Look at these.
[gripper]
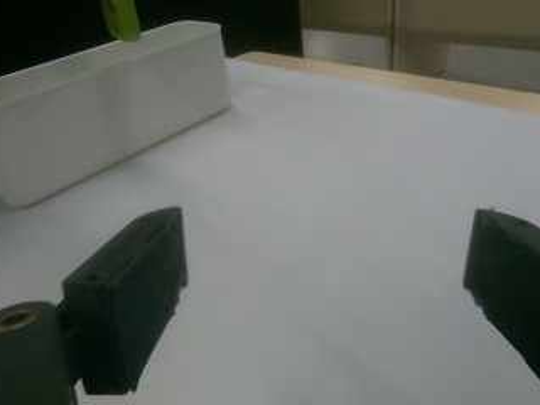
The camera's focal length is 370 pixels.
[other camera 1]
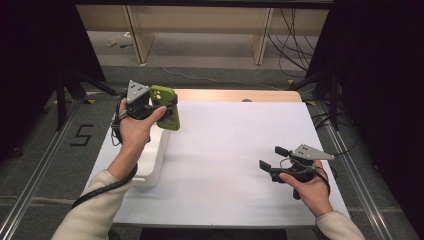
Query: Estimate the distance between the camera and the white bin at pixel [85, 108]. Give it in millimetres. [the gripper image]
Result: 353 millimeters
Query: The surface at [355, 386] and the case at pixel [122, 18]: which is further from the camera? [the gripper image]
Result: The case at pixel [122, 18]
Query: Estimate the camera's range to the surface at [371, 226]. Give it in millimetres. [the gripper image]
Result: 259 millimeters
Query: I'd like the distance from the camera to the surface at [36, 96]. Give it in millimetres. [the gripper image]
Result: 325 millimeters
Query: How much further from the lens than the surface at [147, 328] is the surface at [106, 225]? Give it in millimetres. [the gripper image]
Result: 239 millimeters
